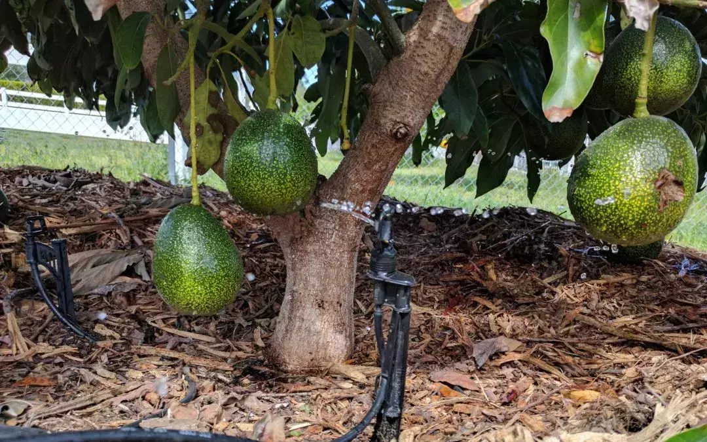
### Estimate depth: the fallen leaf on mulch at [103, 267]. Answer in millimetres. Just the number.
1111

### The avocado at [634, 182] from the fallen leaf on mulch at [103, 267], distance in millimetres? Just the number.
721

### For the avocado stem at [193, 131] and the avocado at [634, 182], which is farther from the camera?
avocado stem

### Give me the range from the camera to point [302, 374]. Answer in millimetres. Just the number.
916

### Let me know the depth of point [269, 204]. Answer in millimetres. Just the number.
752

